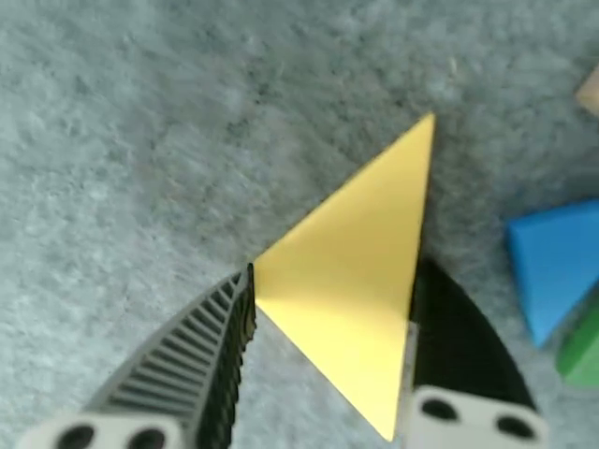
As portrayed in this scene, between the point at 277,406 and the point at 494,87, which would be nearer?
the point at 494,87

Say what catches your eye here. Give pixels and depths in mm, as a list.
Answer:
- yellow triangle (360, 253): 105 mm

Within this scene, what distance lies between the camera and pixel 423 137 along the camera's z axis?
0.095m

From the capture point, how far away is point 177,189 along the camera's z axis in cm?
11.0

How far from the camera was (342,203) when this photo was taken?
103 mm

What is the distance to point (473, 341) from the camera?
88mm

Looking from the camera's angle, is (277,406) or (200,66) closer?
(200,66)

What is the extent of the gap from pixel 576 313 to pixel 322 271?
67 mm

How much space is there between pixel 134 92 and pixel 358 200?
6.0 cm

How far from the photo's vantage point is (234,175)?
0.350ft

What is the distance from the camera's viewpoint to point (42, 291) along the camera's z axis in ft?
0.412

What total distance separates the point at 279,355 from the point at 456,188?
0.224 feet

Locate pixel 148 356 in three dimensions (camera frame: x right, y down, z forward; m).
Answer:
(-0.032, 0.027, 0.089)

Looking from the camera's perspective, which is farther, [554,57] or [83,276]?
[83,276]

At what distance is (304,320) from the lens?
113 mm

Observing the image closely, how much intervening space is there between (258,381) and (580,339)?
89 millimetres

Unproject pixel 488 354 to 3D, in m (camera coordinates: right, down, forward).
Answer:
(0.038, 0.026, 0.085)

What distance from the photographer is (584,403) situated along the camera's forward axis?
120 millimetres
